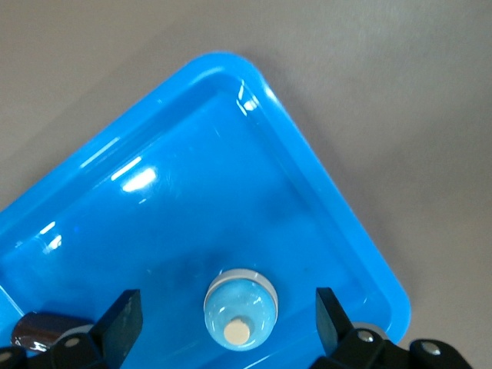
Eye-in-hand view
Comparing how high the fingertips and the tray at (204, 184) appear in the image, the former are lower.
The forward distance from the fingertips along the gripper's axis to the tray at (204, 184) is 9.1 centimetres.
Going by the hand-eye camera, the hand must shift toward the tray up.
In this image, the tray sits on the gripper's left.
